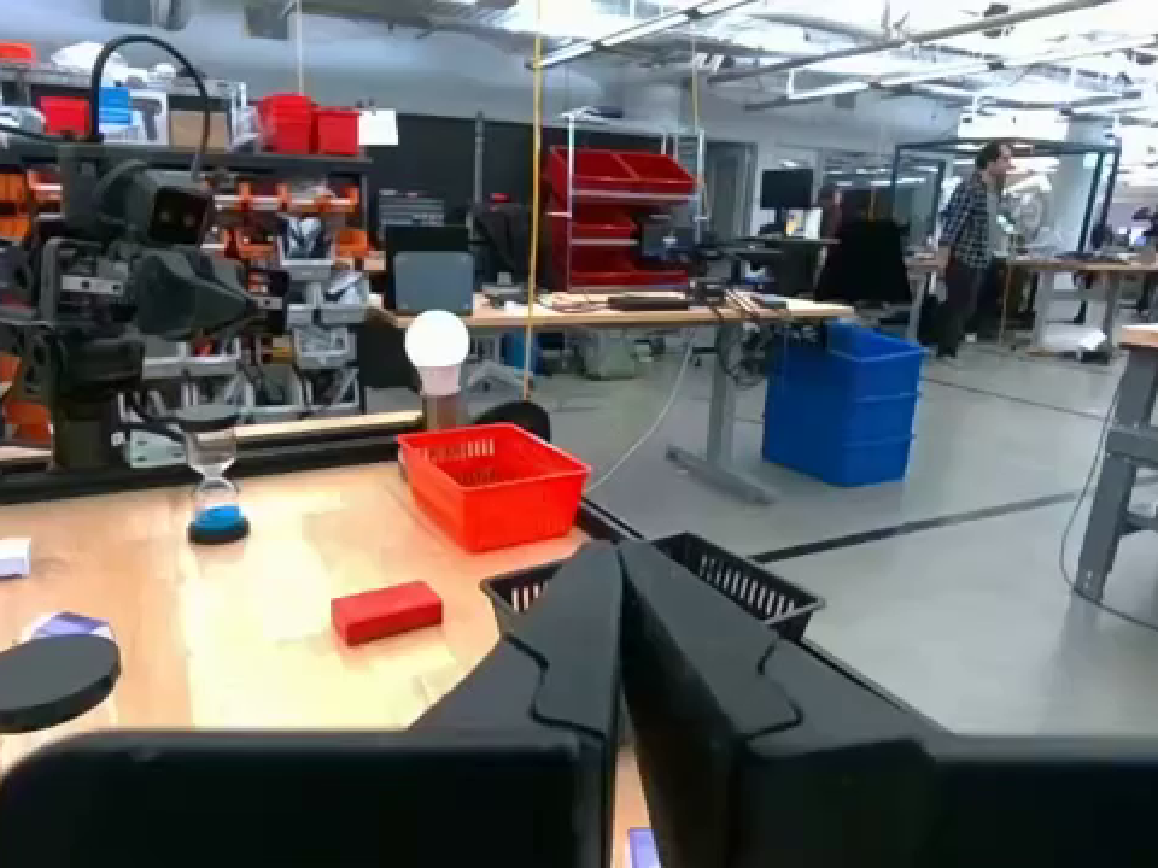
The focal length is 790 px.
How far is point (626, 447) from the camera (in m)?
3.56
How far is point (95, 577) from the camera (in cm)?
53.0
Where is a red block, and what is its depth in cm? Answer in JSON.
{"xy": [370, 616], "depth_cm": 46.5}
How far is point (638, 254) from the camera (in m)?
4.71
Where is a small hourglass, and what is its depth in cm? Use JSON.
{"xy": [208, 423], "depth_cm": 57.1}
